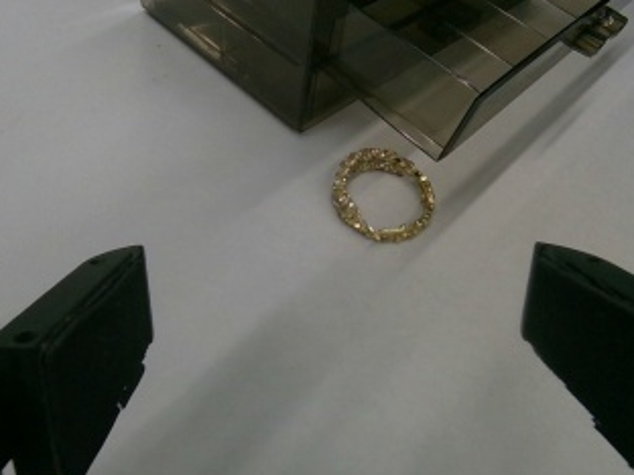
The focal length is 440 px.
**What's the distance to point x=33, y=120 from the camera position? Tell me briefly.**
Maybe 193 millimeters.

**What's the distance to point x=364, y=461 from the camera position? Tell me briefly.**
Maybe 135 millimeters.

**What's the distance to point x=273, y=43 from the camera position? Tell me briefly.**
Maybe 186 millimeters.

**What's the distance to point x=350, y=374 from the camera position? Tell me briefly.**
Maybe 150 millimeters.

**What's the distance to point x=466, y=411 from the camera position? Tell me briefly.**
Maybe 149 millimeters.

